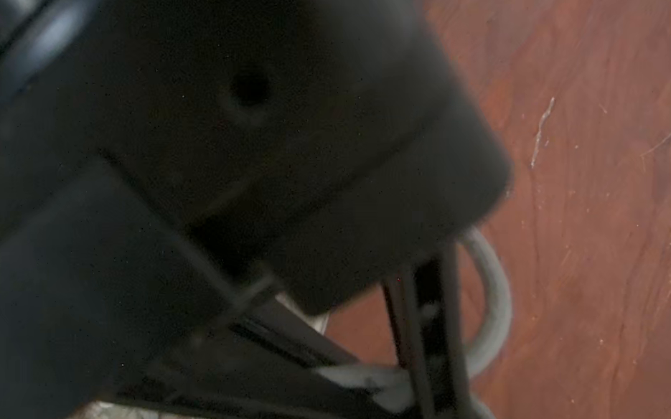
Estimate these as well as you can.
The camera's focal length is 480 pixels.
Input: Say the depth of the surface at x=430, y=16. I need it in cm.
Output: around 31.0cm
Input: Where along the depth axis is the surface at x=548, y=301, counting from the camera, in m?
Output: around 0.298m
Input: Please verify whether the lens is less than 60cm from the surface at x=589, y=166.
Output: yes
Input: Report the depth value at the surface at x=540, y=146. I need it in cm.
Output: around 32.5cm
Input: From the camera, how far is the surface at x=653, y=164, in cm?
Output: around 36.9cm
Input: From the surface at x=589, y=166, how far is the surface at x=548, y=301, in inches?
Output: around 3.6in
